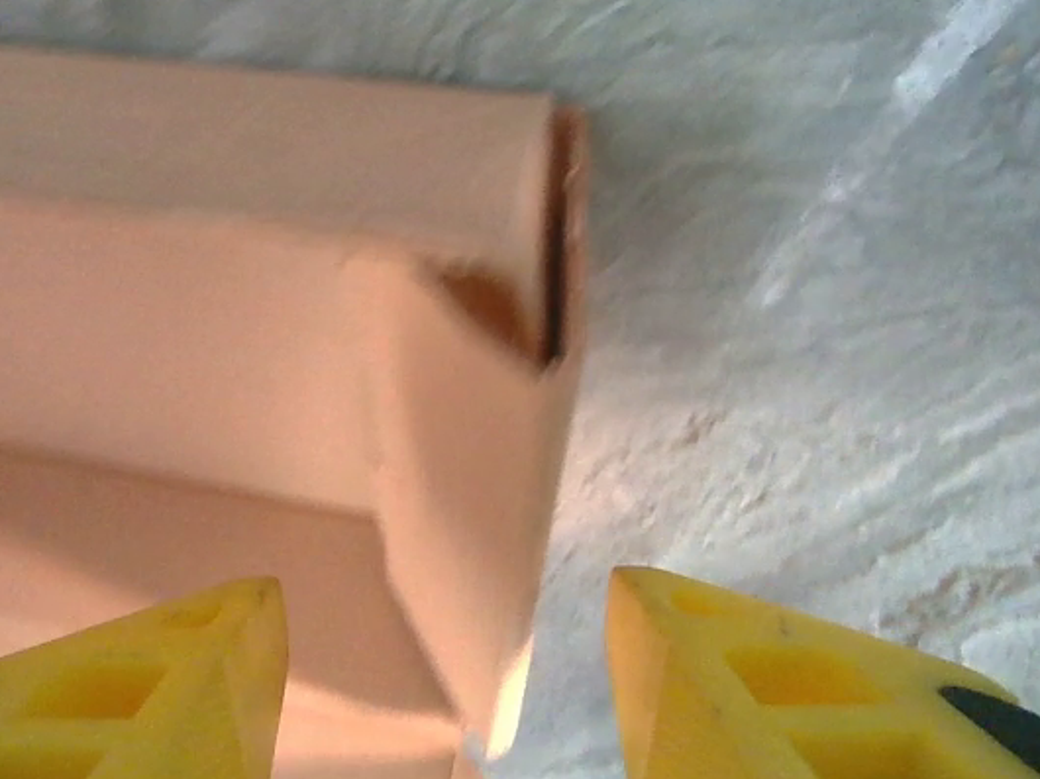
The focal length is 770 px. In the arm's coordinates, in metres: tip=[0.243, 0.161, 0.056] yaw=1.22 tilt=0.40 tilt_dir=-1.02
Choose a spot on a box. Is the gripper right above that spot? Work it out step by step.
Box: at (163, 330)
Where the gripper would land: (512, 356)
Gap right in the picture ≈ -0.062 m
Gap up in the picture ≈ -0.003 m
Picture right, in the arm's axes = (cos(yaw), sin(yaw)) = (cos(1.22), sin(1.22)) = (0.344, 0.939)
Picture up, in the arm's axes = (-sin(yaw), cos(yaw)) = (-0.939, 0.344)
Move = gap right * picture right + gap up * picture up = -0.062 * (0.344, 0.939) + (-0.003) * (-0.939, 0.344) = (-0.019, -0.059) m
New position = tip + move = (0.243, 0.161) + (-0.019, -0.059) = (0.224, 0.102) m
Length of the move = sqrt((-0.019)^2 + (-0.059)^2) = 0.062 m
Lined up (within 0.02 m)? 0.062 >= 0.02, so no
